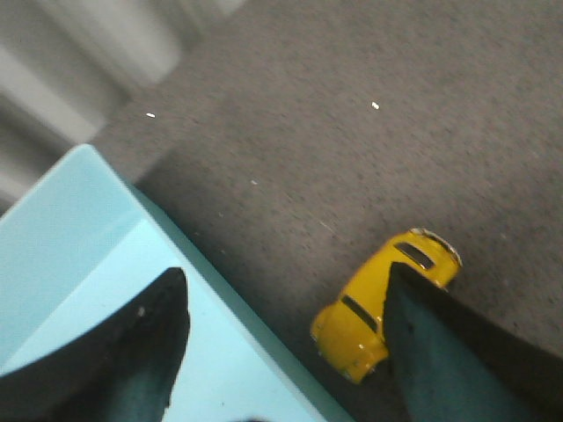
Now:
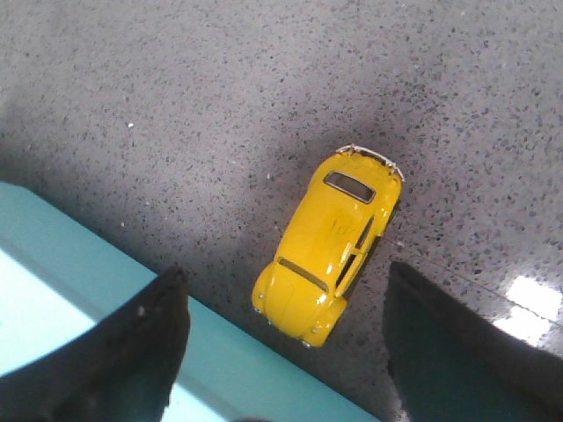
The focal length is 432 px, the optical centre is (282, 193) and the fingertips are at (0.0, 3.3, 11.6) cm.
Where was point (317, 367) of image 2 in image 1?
[350, 403]
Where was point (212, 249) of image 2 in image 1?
[287, 285]
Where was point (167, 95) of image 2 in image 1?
[287, 167]
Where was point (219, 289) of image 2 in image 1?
[284, 319]
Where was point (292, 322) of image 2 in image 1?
[340, 353]
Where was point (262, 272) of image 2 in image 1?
[324, 309]
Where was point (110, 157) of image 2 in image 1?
[231, 202]
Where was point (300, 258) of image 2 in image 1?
[361, 299]
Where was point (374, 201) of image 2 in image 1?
[432, 271]
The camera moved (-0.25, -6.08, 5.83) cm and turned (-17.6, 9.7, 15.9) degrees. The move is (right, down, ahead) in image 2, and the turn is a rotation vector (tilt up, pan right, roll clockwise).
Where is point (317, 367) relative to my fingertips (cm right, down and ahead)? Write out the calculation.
Match in image 1: (350, 403)
Lens distortion: small
With the camera's turn undone = (350, 403) rotated by (17.6, -9.7, -15.9) degrees = (306, 241)
Parallax in y = 241 - 367 = -126 px
Pixels from centre = 241 - 193 = 48 px
Depth = (focal length * move down - pixels from centre * move ahead) / parallax = (432 * (-6.08) - 48 * 5.83) / (-126) = (-2626.56 - 279.84) / (-126) = -2906.4 / (-126) = 23.1 cm
Right of the camera = (x - centre x) * depth / focal length = (317 - 282) * 23.1 / 432 = 1.9 cm
Down from the camera = (y - centre y) * depth / focal length = (367 - 193) * 23.1 / 432 = 9.3 cm
Offset = (right, down, depth) - fingertips = (1.9, 9.3, 23.1) - (0.0, 3.3, 11.6) = (1.9, 6.0, 11.5) cm
If I closed now, would that point be between the fingertips? no
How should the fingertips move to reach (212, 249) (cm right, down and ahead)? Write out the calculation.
Match in image 1: (287, 285)
Lens distortion: small
With the camera's turn undone = (287, 285) rotated by (17.6, -9.7, -15.9) degrees = (221, 158)
Parallax in y = 158 - 249 = -91 px
Pixels from centre = 158 - 193 = -35 px
Depth = (focal length * move down - pixels from centre * move ahead) / parallax = (432 * (-6.08) - (-35) * 5.83) / (-91) = (-2626.56 - (-204.05)) / (-91) = -2422.51 / (-91) = 26.6 cm
Right of the camera = (x - centre x) * depth / focal length = (212 - 282) * 26.6 / 432 = -4.3 cm
Down from the camera = (y - centre y) * depth / focal length = (249 - 193) * 26.6 / 432 = 3.4 cm
Offset = (right, down, depth) - fingertips = (-4.3, 3.4, 26.6) - (0.0, 3.3, 11.6) = (-4.3, 0.1, 15.0) cm
If I closed now, would that point be between the fingertips? no
